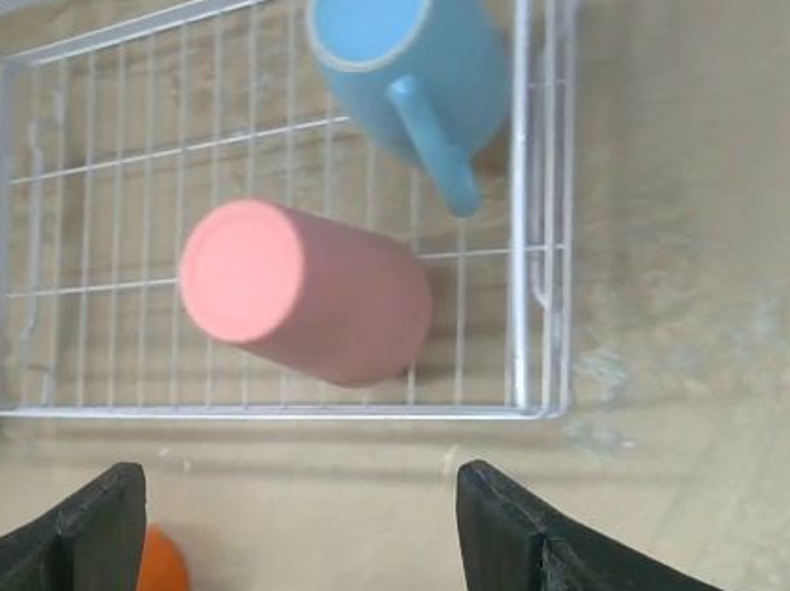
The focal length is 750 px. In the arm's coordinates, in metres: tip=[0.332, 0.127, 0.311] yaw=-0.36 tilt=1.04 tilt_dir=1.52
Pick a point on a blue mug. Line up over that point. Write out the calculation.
Blue mug: pixel (403, 38)
Where the gripper would land: (554, 459)
Gap right in the picture ≈ -0.029 m
Gap up in the picture ≈ 0.173 m
Picture right, in the arm's axes = (cos(yaw), sin(yaw)) = (cos(-0.36), sin(-0.36)) = (0.936, -0.352)
Picture up, in the arm's axes = (-sin(yaw), cos(yaw)) = (0.352, 0.936)
Move = gap right × picture right + gap up × picture up = -0.029 × (0.936, -0.352) + 0.173 × (0.352, 0.936) = (0.034, 0.172) m
Target = tip + move = (0.332, 0.127) + (0.034, 0.172) = (0.366, 0.299) m
Length of the move = √(0.034² + 0.172²) = 0.175 m
Already lined up (within 0.02 m)? 0.175 ≥ 0.02, so no
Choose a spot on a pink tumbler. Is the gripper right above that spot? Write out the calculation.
Pink tumbler: pixel (320, 295)
Where the gripper would land: (554, 459)
Gap right in the picture ≈ -0.069 m
Gap up in the picture ≈ 0.071 m
Picture right, in the arm's axes = (cos(yaw), sin(yaw)) = (cos(-0.36), sin(-0.36)) = (0.936, -0.352)
Picture up, in the arm's axes = (-sin(yaw), cos(yaw)) = (0.352, 0.936)
Move = gap right × picture right + gap up × picture up = -0.069 × (0.936, -0.352) + 0.071 × (0.352, 0.936) = (-0.040, 0.091) m
Target = tip + move = (0.332, 0.127) + (-0.040, 0.091) = (0.292, 0.218) m
Length of the move = √((-0.040)² + 0.091²) = 0.099 m
Lined up (within 0.02 m)? 0.099 ≥ 0.02, so no
